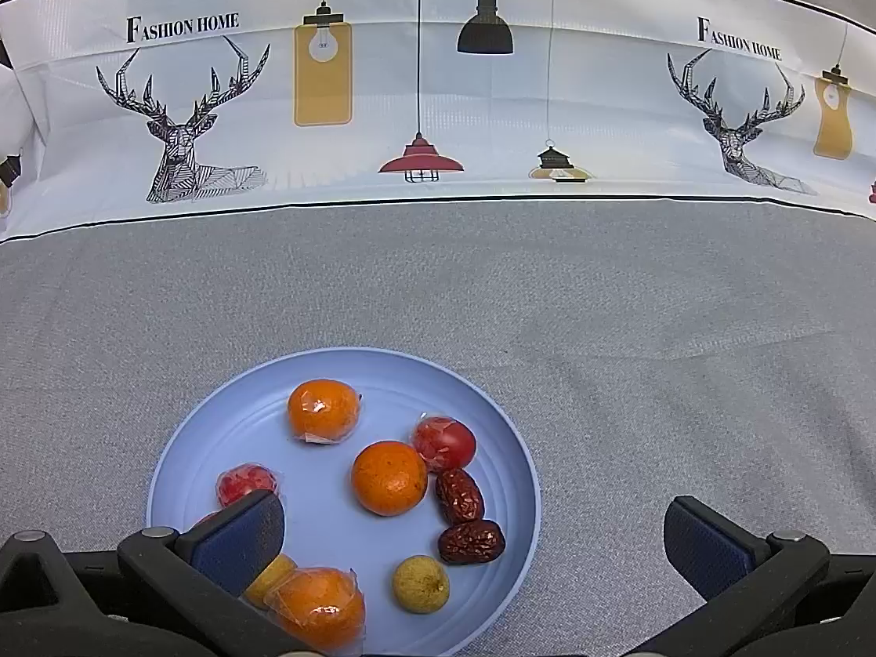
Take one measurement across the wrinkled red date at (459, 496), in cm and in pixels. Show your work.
Actual size ≈ 2.8 cm
Endpoints: (454, 469), (464, 521)
Size in the image = sqrt((464 - 454)^2 + (521 - 469)^2) = 53 px
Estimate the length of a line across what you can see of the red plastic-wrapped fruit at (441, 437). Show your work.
Actual size ≈ 3.3 cm
Endpoints: (427, 416), (461, 467)
Size in the image = sqrt((461 - 427)^2 + (467 - 416)^2) = 61 px
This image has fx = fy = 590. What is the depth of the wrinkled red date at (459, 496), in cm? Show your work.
Distance from the camera = focal length * actual size / size in the image = 590 * 2.8 / 53 = 31.2 cm
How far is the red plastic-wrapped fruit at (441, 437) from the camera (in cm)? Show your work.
Distance from the camera = focal length * actual size / size in the image = 590 * 3.3 / 61 = 31.9 cm
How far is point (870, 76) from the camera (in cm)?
57.8
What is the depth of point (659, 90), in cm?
58.7
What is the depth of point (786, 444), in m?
0.341
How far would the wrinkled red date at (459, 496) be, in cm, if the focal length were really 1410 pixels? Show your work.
Distance from the camera = focal length * actual size / size in the image = 1410 * 2.8 / 53 = 74.5 cm
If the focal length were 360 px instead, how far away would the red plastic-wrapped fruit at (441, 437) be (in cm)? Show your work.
Distance from the camera = focal length * actual size / size in the image = 360 * 3.3 / 61 = 19.5 cm
